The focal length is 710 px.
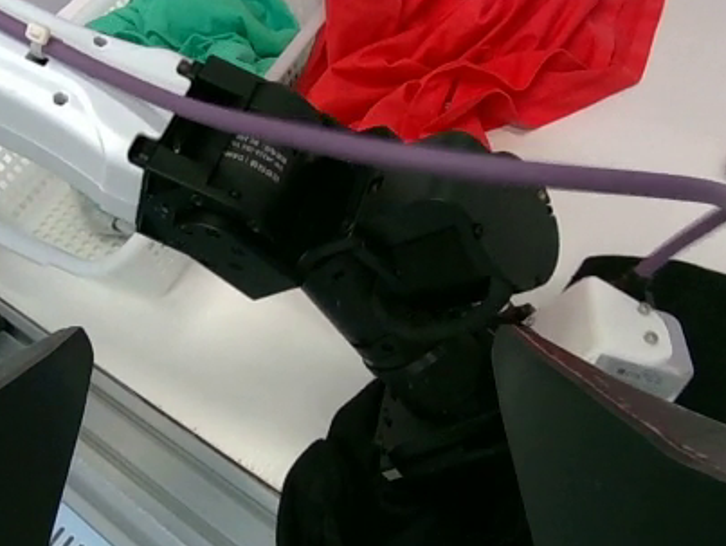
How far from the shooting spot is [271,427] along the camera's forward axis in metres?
0.50

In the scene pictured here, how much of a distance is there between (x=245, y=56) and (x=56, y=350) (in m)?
0.51

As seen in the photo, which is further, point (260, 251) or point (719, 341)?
point (719, 341)

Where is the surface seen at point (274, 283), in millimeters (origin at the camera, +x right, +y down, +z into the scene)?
(-39, 5, 304)

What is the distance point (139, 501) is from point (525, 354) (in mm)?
420

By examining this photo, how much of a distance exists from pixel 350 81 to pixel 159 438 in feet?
1.08

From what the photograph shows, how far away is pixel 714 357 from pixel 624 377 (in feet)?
0.60

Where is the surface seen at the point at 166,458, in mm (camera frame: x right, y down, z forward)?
(-142, 134, 498)

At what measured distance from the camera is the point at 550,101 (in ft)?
2.01

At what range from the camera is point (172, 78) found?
0.28m

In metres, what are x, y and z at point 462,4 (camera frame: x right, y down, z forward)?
(0.085, -0.233, 0.612)

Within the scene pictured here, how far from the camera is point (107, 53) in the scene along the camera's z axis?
0.899 feet

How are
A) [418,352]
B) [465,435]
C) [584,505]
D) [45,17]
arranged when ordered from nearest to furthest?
[584,505] → [45,17] → [418,352] → [465,435]

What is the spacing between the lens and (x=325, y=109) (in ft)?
1.95

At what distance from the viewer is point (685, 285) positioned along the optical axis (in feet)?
1.64

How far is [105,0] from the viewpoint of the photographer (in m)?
0.69

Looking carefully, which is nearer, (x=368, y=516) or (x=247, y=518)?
(x=368, y=516)

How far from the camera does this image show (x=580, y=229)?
1.806ft

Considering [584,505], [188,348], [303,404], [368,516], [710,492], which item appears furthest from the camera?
[188,348]

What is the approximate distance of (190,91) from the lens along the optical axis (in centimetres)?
28.5

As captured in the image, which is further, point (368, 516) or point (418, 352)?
point (368, 516)

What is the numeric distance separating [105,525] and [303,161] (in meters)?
0.33

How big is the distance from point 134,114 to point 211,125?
3.5 cm
